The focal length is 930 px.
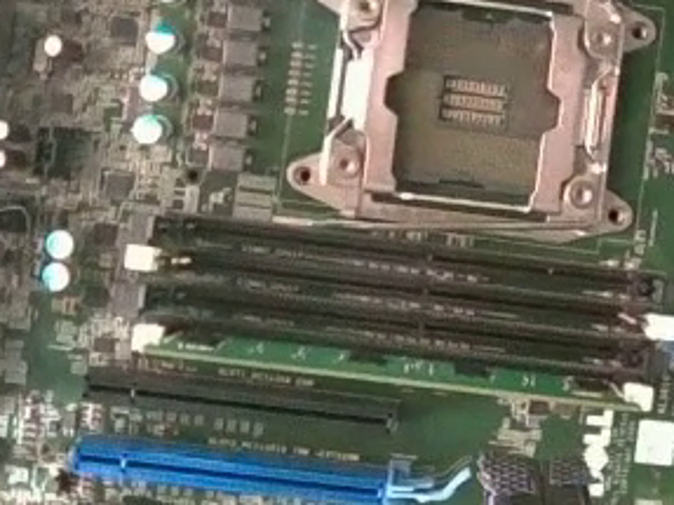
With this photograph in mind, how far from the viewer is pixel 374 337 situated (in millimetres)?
281

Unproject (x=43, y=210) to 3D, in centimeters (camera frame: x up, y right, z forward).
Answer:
(1.3, -8.5, 29.1)

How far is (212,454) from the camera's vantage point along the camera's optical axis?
0.29 metres

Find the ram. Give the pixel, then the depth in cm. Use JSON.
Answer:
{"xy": [400, 374], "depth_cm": 26.1}

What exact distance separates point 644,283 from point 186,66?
149mm

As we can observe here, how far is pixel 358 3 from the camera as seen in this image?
0.880 feet

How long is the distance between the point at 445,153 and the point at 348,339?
0.06 m

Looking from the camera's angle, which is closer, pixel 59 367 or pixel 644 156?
pixel 644 156

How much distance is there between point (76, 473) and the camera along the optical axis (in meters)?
0.29

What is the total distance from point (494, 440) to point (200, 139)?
0.13m

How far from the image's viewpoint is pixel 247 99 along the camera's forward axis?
27.6 cm

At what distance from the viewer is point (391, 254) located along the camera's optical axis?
27.6cm

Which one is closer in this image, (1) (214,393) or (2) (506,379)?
(2) (506,379)

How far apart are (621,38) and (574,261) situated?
2.69 inches

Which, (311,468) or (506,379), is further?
(311,468)

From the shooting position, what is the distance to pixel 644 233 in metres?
0.27

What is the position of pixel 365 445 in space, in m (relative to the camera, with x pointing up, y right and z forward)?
(-0.057, 0.009, 0.288)

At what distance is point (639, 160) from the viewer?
269 mm
